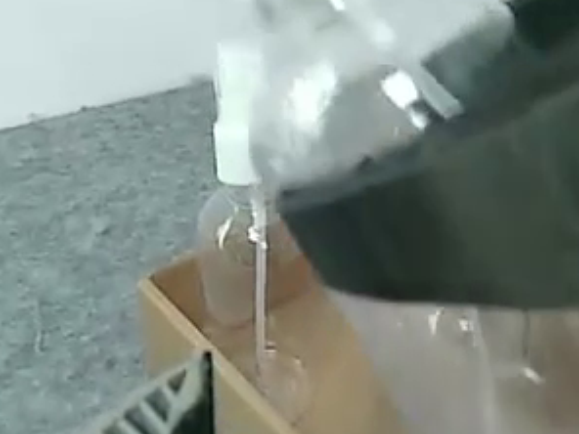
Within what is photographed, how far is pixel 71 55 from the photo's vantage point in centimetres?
57.6

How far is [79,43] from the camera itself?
1.877 ft

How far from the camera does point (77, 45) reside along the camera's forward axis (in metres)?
0.572

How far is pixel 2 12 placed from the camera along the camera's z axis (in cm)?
54.0

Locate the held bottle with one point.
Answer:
(360, 85)
